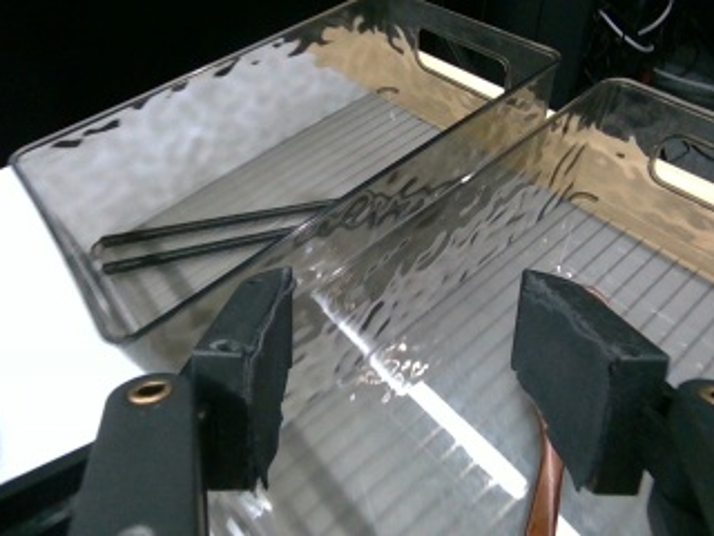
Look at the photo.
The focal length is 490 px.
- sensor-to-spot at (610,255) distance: 26.6cm
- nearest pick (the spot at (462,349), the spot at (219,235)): the spot at (462,349)
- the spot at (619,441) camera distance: 7.3cm
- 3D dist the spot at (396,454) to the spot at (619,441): 15.1cm
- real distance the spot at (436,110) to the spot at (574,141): 12.0cm
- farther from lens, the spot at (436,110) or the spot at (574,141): the spot at (436,110)
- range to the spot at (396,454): 21.1cm
